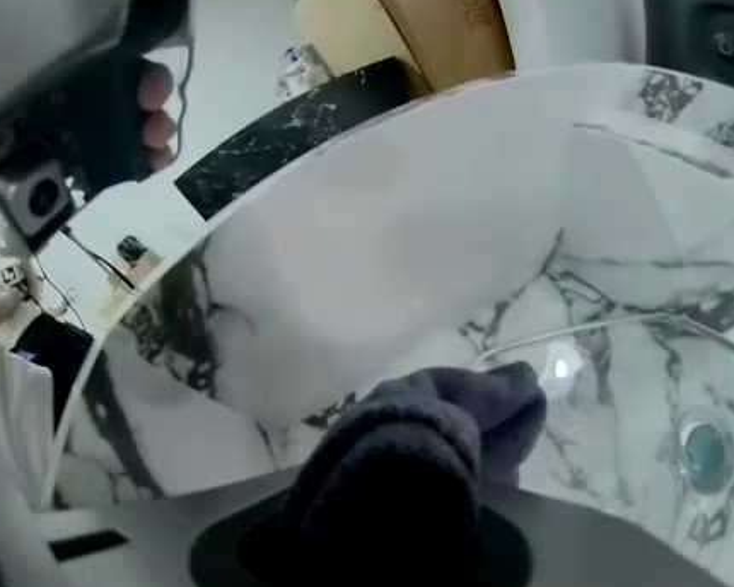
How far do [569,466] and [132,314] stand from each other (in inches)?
10.55

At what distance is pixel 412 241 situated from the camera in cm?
15.2

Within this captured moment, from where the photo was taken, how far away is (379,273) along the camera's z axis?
156 millimetres

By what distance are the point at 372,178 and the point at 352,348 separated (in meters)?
0.114

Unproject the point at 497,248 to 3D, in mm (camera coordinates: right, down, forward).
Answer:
(97, -36, 183)

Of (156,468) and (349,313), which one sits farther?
(349,313)

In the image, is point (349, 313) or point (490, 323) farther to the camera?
point (490, 323)

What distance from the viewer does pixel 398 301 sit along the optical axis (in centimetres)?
17.4

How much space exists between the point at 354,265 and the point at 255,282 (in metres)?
0.055

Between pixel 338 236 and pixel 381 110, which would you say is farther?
pixel 381 110

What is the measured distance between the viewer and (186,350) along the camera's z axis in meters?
0.131

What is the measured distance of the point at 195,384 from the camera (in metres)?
0.145

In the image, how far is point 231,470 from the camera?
0.133 m

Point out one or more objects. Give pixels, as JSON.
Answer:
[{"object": "large clear disc", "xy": [407, 190]}, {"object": "bunched cloth", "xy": [407, 463]}]

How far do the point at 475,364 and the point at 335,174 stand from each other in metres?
0.165

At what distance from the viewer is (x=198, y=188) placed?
17.91 inches

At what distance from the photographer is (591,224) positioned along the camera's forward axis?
0.555ft

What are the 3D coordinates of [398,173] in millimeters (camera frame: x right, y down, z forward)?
(16, -61, 126)
